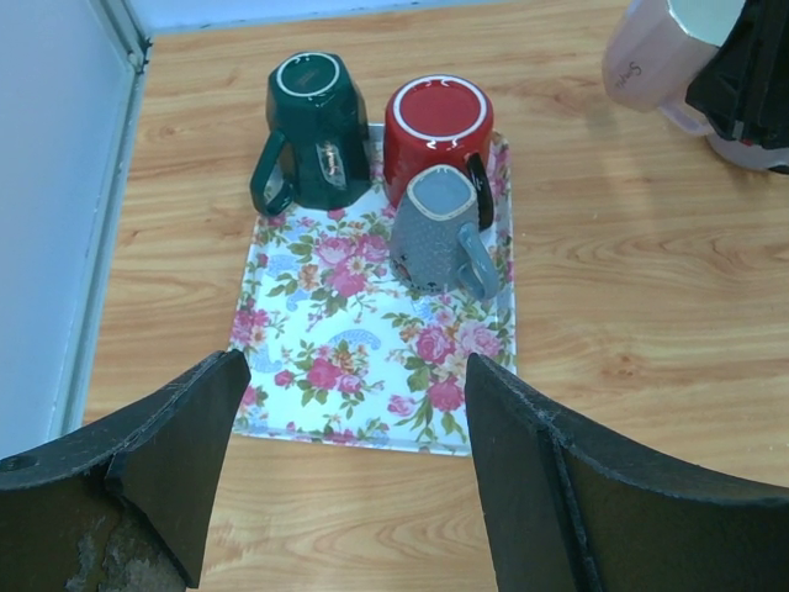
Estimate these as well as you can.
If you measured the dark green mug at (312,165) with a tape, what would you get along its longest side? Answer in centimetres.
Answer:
12.3 centimetres
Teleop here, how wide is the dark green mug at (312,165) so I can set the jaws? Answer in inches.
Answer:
3.1 inches
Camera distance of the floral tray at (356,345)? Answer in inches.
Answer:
16.2 inches
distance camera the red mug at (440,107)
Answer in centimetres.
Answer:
40.2 centimetres
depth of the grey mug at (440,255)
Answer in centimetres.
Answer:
38.1 centimetres
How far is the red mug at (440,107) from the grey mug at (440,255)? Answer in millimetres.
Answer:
116 millimetres
